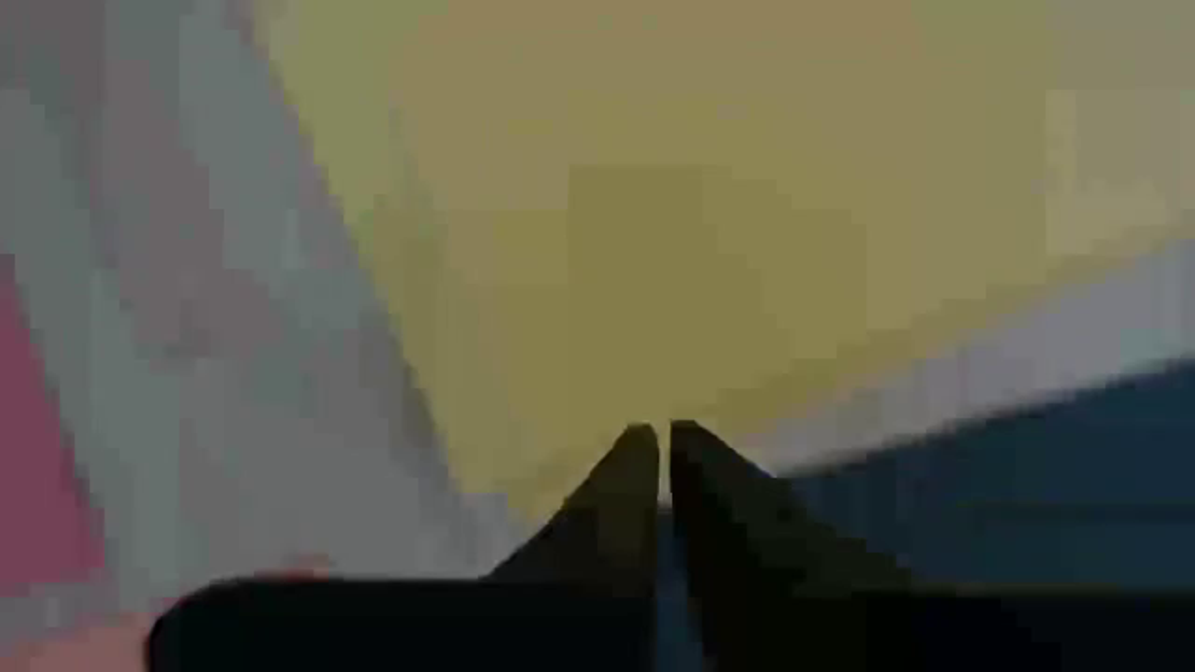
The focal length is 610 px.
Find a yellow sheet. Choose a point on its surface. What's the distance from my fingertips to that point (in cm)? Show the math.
Where the fingertips would meet: at (658, 441), depth: about 10.9 cm
Yellow sheet: at (699, 202), depth: about 13.3 cm
Ahead = object depth - fingertip depth = 13.3 - 10.9 = 2.4 cm
Right of the fingertips: about 1.1 cm
Down from the fingertips: about -4.8 cm
Total distance = sqrt(ahead^2 + right^2 + down^2) = sqrt(2.4^2 + 1.1^2 + (-4.8)^2) = 5.5 cm
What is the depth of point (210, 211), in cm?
13.0
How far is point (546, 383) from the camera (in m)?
0.141
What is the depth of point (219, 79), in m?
0.125
